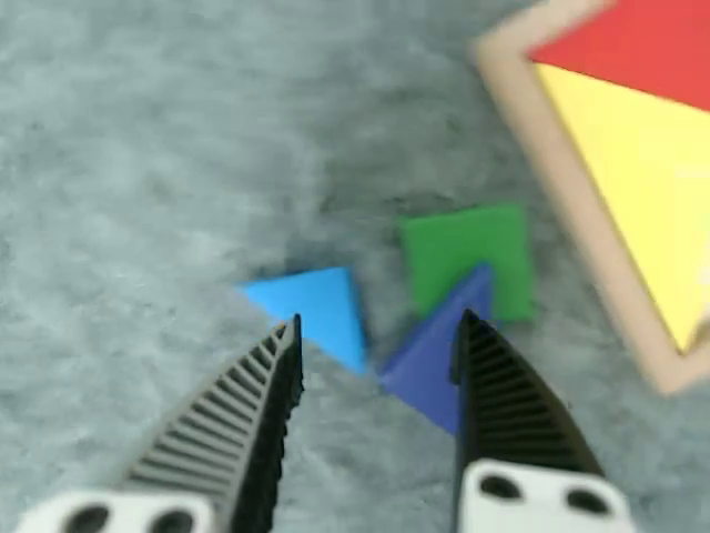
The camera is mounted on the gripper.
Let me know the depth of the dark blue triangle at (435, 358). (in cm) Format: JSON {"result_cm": 14.3}
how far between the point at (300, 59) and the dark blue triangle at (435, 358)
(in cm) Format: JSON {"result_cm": 9.3}
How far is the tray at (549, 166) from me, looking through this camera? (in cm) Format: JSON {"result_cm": 14.2}
